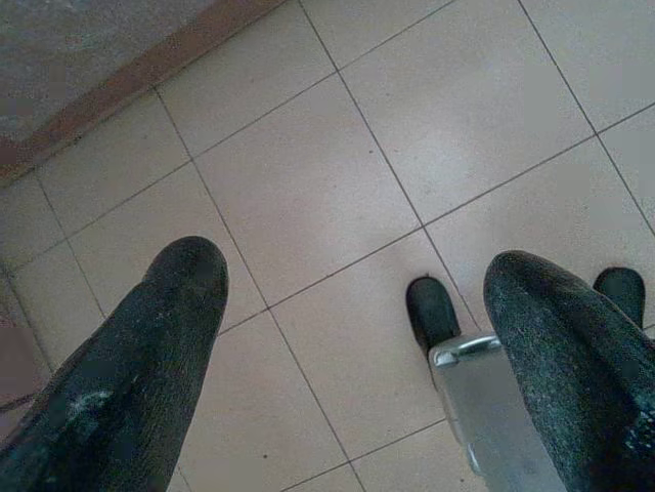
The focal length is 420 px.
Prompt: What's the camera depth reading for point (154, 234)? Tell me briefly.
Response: Estimated at 75.2cm.

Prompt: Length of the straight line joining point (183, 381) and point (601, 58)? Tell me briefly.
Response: Straight line: 74.6cm.

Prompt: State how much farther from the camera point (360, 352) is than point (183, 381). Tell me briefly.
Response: It's 61.0cm farther away.

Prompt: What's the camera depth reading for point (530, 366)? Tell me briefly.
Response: Around 8.1cm.

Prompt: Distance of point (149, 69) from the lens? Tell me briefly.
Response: Roughly 66.1cm from the viewpoint.

